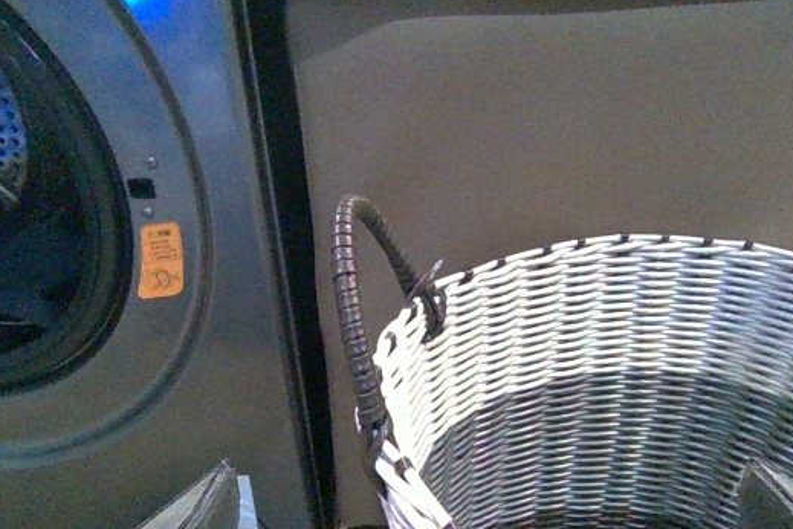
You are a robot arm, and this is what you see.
Q1. What's the straight-line gap from fingertip to the dark handle @ x=372, y=413? Give it in cm. Reply in plain English.
A1. It measures 14.2 centimeters.

Q2. The woven basket @ x=585, y=390: how far in front of the fingers, along the direction the hand points? Give it in cm. Reply in plain English.
A2. Approx. 27.4 centimeters.

Q3. Which way, and how far, should the hand shift sideways to be centered on the woven basket @ x=585, y=390? Give it in cm. Reply in plain English.
A3. Should be 10.3 centimeters to the right.

